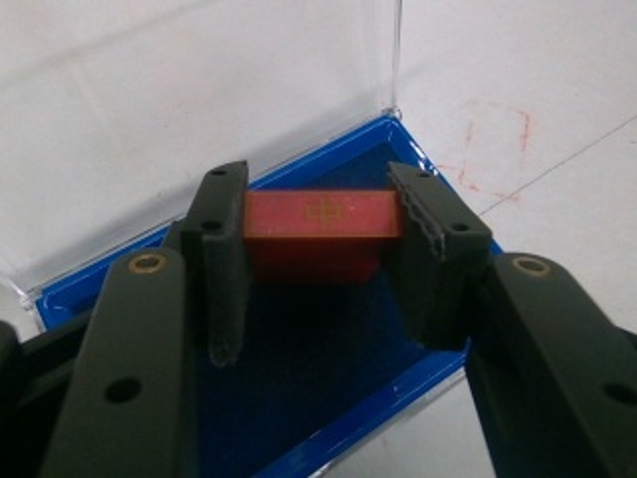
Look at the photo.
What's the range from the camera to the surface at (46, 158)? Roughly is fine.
About 6 in.
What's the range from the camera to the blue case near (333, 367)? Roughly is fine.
About 5 in.
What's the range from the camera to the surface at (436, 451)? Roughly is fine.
About 5 in.
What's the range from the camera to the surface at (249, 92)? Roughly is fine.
About 7 in.
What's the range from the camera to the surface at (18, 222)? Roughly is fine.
About 6 in.
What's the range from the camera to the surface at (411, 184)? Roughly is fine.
About 4 in.
